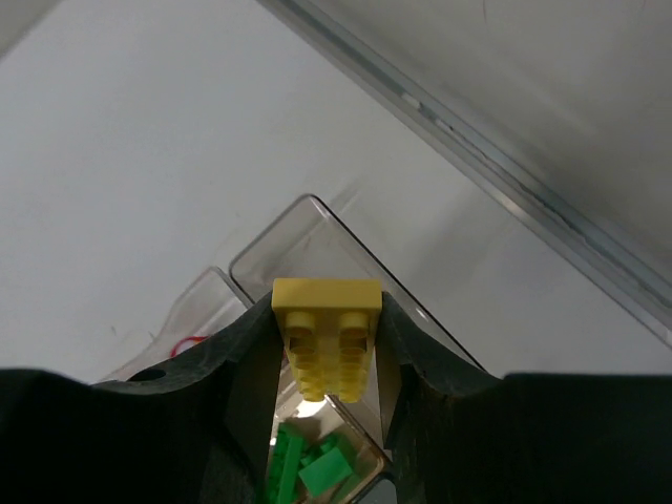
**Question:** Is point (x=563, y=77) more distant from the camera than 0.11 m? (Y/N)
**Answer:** Y

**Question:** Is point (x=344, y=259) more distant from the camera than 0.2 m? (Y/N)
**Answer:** Y

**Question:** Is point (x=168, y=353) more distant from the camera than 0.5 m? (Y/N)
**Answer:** N

